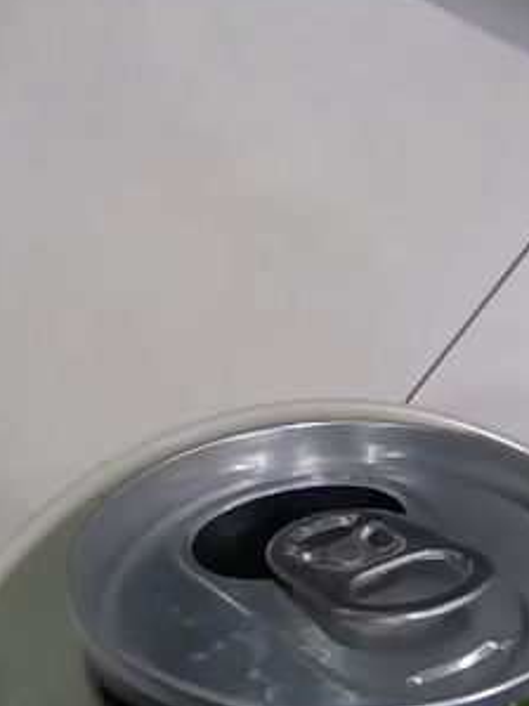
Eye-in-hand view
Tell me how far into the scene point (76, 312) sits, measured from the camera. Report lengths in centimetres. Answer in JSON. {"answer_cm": 55.1}
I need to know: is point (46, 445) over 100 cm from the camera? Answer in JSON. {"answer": false}
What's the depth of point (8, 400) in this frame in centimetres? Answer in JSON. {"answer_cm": 52.2}
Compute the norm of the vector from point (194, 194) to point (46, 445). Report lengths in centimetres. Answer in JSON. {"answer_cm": 18.7}
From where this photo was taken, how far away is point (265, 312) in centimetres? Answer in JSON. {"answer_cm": 54.8}
